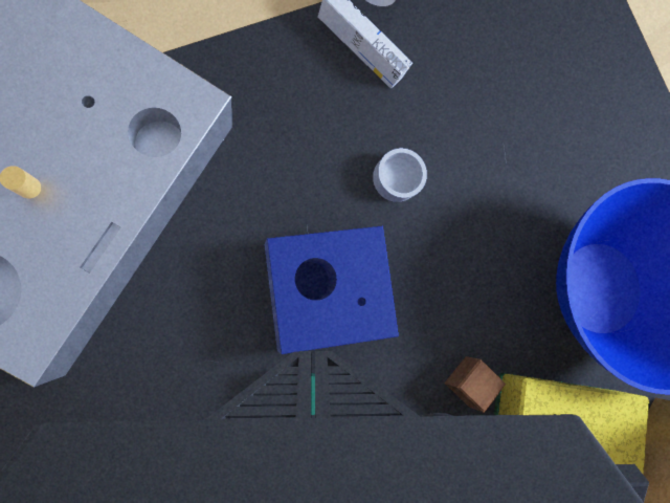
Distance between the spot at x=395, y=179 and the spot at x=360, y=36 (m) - 0.107 meters
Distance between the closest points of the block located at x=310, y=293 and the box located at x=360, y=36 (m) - 0.115 meters
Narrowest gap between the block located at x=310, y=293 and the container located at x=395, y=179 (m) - 0.028 meters
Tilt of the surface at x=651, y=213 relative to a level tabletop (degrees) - 61°
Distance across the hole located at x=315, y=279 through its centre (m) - 0.028 meters
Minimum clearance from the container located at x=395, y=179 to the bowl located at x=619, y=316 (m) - 0.106 meters
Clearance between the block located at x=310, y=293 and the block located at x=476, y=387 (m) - 0.057 meters
